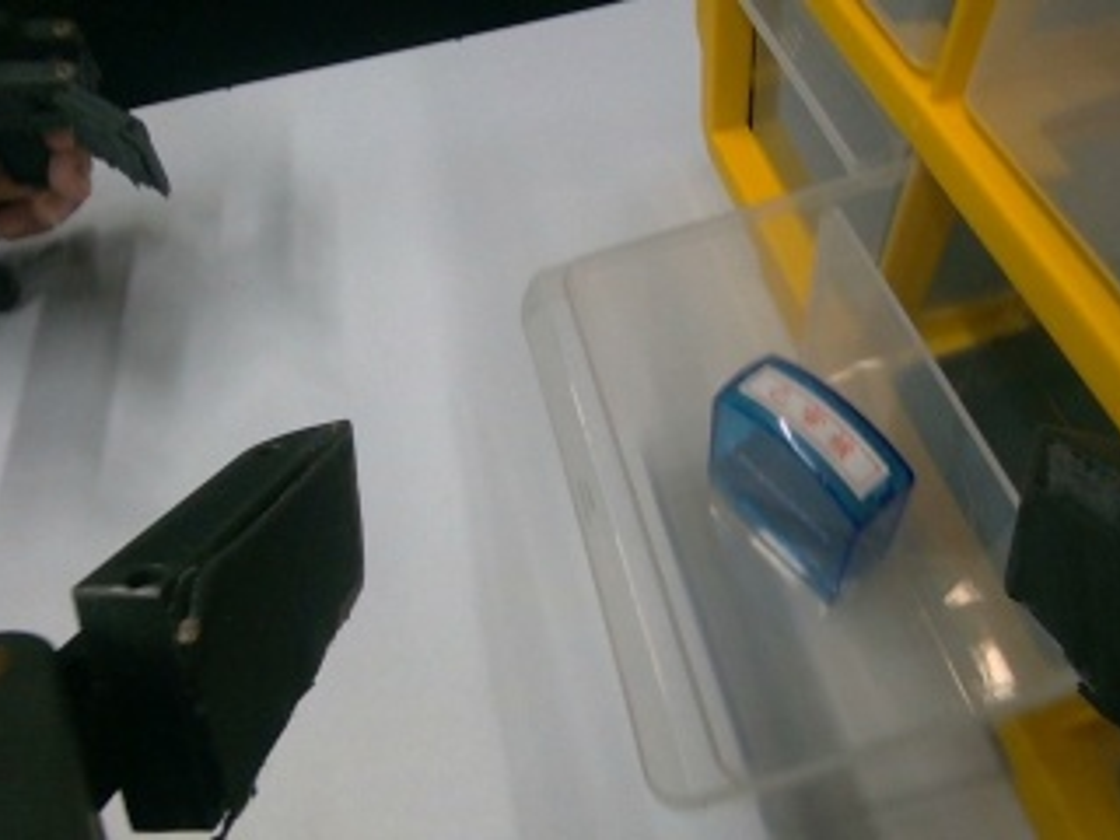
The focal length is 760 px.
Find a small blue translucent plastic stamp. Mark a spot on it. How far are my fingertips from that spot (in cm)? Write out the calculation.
Where the fingertips would meet: at (667, 463), depth ≈ 11.2 cm
Small blue translucent plastic stamp: at (813, 477), depth ≈ 16.7 cm
Forward = object depth - fingertip depth = 16.7 - 11.2 = 5.5 cm
Right of the fingertips ≈ 3.6 cm
Down from the fingertips ≈ 0.6 cm
Total distance = sqrt(forward^2 + right^2 + down^2) = sqrt(5.5^2 + 3.6^2 + 0.6^2) = 6.6 cm
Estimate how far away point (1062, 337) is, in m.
0.144
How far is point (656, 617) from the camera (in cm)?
13.1
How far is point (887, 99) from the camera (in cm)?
18.3
